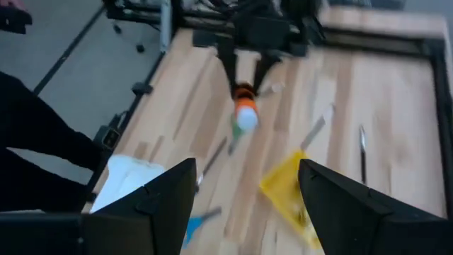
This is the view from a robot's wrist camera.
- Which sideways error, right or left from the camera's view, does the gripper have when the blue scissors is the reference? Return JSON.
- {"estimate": "right"}
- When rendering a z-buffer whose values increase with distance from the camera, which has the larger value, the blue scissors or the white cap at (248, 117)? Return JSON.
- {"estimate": "the blue scissors"}
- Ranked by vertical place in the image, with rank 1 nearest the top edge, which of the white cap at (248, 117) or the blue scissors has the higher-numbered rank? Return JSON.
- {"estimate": "the blue scissors"}
